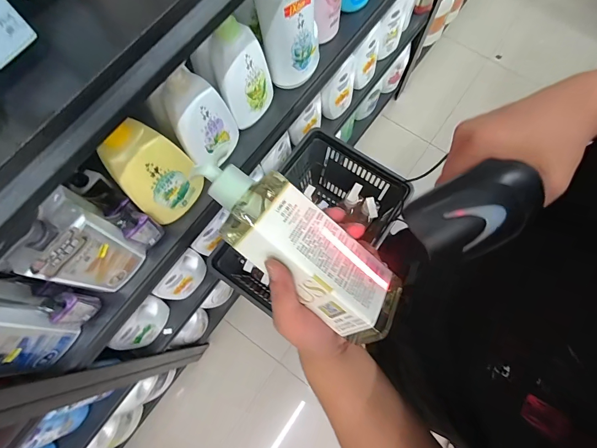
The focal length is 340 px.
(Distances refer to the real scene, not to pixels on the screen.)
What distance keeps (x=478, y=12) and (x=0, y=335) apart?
99.36 inches

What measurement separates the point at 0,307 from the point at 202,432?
1302 mm

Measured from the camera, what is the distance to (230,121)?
59.9cm

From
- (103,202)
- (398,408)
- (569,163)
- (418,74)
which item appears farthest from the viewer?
(418,74)

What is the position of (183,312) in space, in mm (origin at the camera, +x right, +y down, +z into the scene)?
(-319, 245, 931)

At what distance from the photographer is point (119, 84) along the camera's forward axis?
1.036 ft

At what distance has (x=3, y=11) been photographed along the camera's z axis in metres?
0.26

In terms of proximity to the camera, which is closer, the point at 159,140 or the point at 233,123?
the point at 159,140

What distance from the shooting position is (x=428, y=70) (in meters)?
1.75

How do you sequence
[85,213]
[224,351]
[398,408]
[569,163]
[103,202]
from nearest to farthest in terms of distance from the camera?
[569,163] → [398,408] → [85,213] → [103,202] → [224,351]

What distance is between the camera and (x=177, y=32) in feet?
1.10

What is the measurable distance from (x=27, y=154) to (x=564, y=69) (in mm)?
2598

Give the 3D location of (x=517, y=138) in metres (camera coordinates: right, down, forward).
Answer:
(0.176, -0.069, 0.270)

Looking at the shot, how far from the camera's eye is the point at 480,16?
1980 millimetres

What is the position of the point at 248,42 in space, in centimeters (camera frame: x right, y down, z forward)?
(-7.8, -28.6, 52.9)

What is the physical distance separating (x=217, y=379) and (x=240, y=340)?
0.643ft

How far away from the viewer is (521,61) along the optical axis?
2.02 meters

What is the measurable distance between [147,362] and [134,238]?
0.48 metres

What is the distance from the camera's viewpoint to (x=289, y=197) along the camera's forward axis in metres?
0.30

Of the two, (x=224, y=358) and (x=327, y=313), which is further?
(x=224, y=358)

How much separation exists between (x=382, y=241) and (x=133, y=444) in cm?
124.6

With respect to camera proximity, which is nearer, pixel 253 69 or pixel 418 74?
pixel 253 69

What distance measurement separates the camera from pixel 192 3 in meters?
0.33
